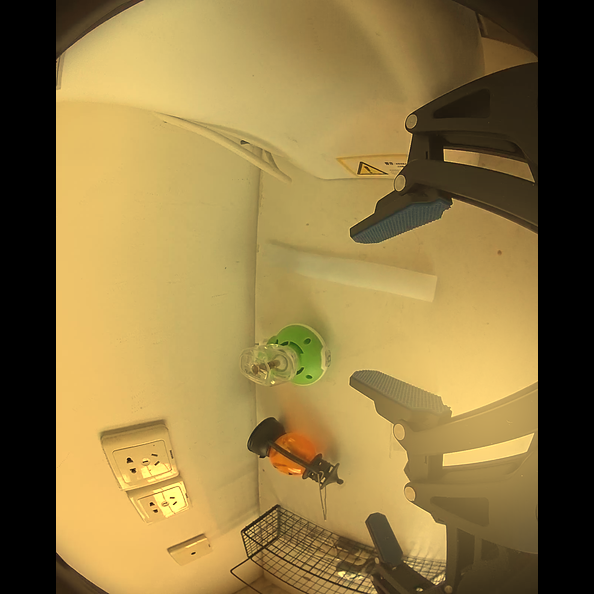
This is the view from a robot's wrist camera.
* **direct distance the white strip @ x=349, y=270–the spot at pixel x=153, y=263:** 7.5 inches.
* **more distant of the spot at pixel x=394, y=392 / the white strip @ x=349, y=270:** The white strip @ x=349, y=270.
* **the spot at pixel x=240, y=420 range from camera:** 11.6 inches.
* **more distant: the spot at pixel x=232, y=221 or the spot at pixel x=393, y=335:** The spot at pixel x=232, y=221.
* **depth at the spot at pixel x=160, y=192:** 7.1 inches.
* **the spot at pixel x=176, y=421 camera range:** 8.4 inches.
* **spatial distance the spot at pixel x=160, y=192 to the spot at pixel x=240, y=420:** 12.1 inches.
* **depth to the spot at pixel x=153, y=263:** 7.4 inches.
